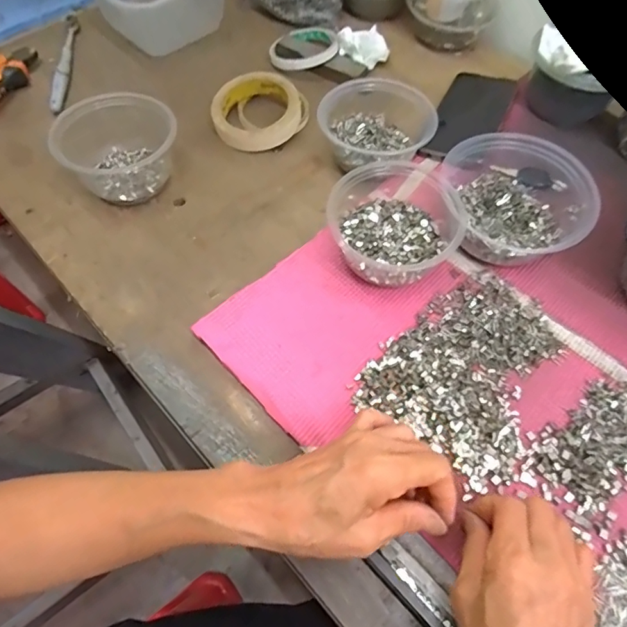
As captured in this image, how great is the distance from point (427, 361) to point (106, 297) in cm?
29.2

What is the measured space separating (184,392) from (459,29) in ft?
1.81

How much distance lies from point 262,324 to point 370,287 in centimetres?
10.5

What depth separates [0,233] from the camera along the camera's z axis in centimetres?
132.2

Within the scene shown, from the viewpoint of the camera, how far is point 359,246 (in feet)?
1.40

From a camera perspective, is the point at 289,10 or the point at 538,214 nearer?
the point at 538,214

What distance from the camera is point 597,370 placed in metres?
0.40

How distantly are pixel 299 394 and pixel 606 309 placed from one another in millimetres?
290

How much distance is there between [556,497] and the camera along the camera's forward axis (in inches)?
13.74

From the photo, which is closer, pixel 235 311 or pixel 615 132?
pixel 235 311

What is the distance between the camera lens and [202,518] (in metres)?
0.28

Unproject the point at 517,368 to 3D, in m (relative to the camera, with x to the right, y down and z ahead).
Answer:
(0.171, 0.046, 0.399)

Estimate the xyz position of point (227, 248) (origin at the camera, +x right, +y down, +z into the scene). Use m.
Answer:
(-0.084, -0.064, 0.469)

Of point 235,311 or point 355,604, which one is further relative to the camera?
point 235,311

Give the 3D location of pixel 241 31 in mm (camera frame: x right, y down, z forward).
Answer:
(-99, -385, 653)

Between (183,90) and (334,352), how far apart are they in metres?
0.40

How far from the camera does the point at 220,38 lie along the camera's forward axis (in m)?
0.64

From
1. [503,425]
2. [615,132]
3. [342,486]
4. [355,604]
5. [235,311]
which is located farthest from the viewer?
[615,132]

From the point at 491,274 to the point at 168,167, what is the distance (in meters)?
0.35

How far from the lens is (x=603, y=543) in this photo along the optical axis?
33.5 centimetres

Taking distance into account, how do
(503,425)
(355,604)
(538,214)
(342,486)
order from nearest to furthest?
(342,486) < (355,604) < (503,425) < (538,214)

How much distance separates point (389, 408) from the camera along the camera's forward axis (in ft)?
1.23

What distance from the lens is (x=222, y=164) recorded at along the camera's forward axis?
1.738ft
